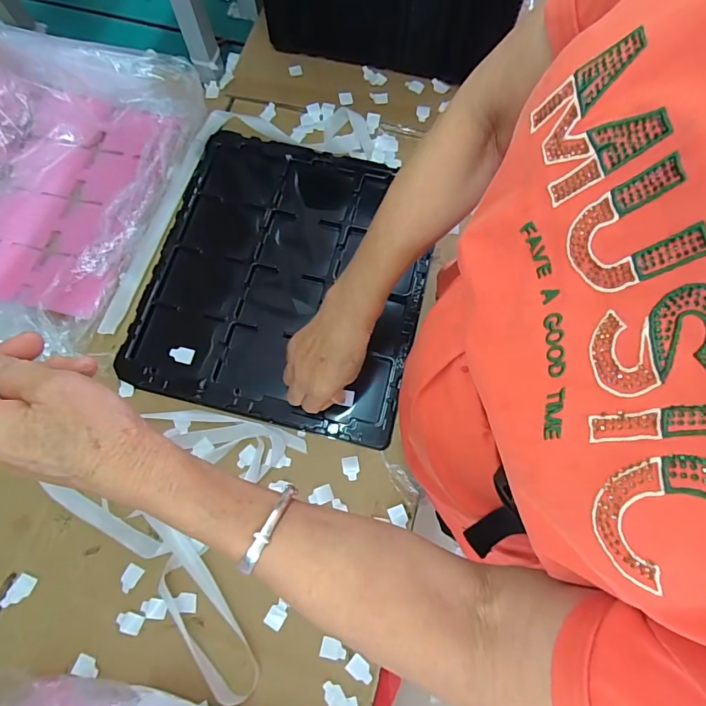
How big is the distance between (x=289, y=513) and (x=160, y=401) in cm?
32.4

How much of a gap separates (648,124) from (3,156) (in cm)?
76.5

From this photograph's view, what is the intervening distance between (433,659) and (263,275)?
1.472 feet

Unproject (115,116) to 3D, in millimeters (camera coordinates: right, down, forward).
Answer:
(-348, -345, 642)

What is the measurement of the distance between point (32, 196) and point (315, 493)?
1.815 ft

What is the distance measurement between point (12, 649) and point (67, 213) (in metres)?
0.51

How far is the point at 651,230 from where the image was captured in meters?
0.16

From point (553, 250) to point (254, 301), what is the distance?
1.360ft

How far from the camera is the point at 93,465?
230 mm

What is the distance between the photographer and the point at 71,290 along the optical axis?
53.6 centimetres

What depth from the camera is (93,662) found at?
443 millimetres

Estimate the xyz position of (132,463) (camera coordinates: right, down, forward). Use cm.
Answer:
(-11.8, 5.9, 23.5)

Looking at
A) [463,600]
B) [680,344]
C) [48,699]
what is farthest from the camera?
[48,699]

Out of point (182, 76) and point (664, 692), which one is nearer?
point (664, 692)

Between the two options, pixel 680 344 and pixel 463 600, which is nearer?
pixel 680 344

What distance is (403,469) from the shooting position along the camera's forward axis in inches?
19.08

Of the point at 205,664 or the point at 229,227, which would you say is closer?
the point at 205,664

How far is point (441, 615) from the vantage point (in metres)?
0.23

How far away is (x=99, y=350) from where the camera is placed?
531 millimetres

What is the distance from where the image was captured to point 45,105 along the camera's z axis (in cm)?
60.6

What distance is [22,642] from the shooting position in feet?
1.46

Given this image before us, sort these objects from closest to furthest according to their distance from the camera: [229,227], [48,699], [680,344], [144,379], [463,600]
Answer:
[680,344] < [463,600] < [48,699] < [144,379] < [229,227]

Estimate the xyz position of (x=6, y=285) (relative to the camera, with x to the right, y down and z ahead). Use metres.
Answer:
(-0.438, -0.085, 0.555)
